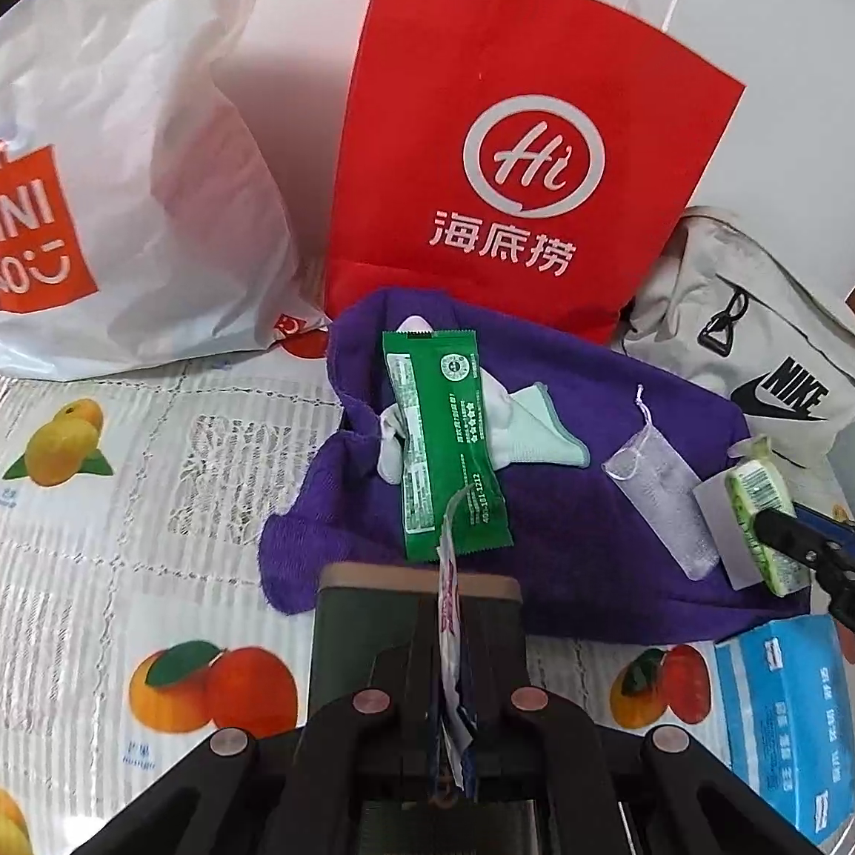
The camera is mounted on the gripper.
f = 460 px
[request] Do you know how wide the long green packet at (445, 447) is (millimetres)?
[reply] About 48 millimetres.
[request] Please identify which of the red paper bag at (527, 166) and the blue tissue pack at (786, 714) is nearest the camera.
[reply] the blue tissue pack
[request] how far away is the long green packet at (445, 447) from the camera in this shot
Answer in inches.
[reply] Maybe 9.4 inches.
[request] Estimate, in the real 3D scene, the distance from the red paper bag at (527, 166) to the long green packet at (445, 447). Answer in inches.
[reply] Looks like 7.1 inches.
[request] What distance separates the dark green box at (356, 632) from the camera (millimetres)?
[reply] It's about 150 millimetres away.
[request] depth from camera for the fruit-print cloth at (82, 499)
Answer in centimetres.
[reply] Somewhere near 19.7 centimetres.
